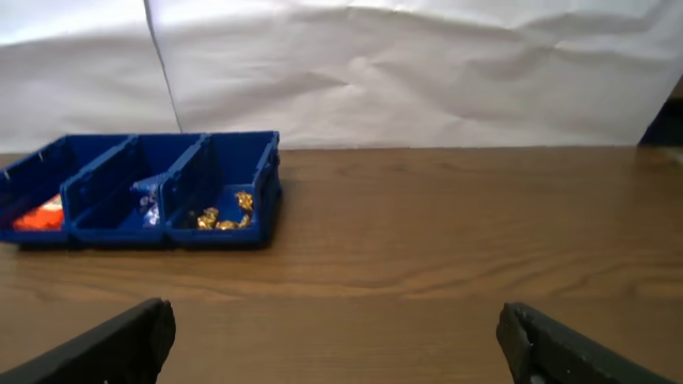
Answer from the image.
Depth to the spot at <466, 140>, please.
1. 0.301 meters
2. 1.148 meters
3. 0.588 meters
3. 0.588 meters
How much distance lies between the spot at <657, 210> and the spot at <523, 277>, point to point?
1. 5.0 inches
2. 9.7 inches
2. 9.7 inches
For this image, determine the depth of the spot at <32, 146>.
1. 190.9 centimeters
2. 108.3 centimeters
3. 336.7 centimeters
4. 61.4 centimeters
4. 61.4 centimeters
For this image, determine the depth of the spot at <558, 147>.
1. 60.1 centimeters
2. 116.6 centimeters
1. 60.1 centimeters
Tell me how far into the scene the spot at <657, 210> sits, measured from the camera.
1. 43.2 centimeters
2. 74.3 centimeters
1. 43.2 centimeters
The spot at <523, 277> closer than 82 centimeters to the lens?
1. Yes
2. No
1. Yes
